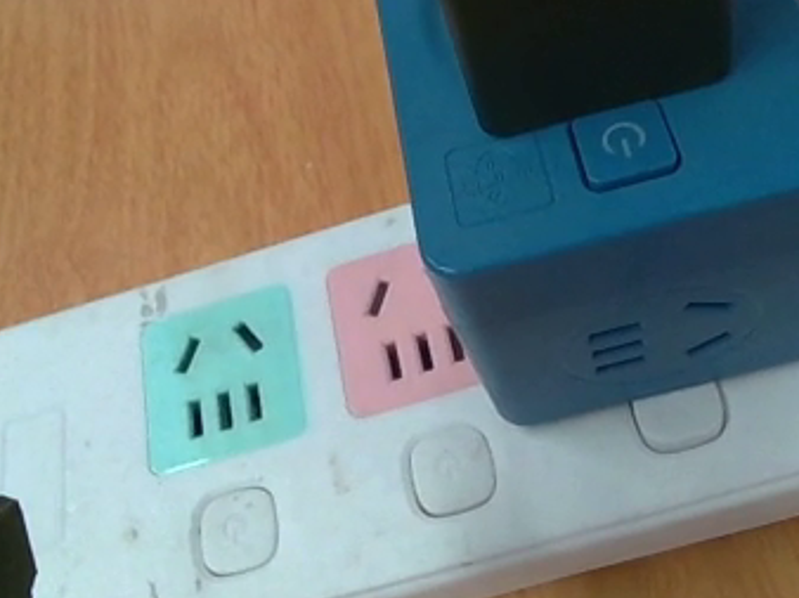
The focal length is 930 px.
Sorting the socket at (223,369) and the power button at (627,145) by pixel x in descending order, which comes first, the power button at (627,145) or the socket?
Answer: the power button
Suppose someone exchanges the positions of the power button at (627,145) and the socket; where would the power button at (627,145) sit relative to the socket in the photo, left or right?
Answer: left
After turning the picture upside down, would the socket end up nearer the bottom edge than the power button at (627,145)?
Answer: no
If a robot cleared objects in order of distance from the camera, farthest first, would the socket be cleared before the power button at (627,145)?
Answer: yes
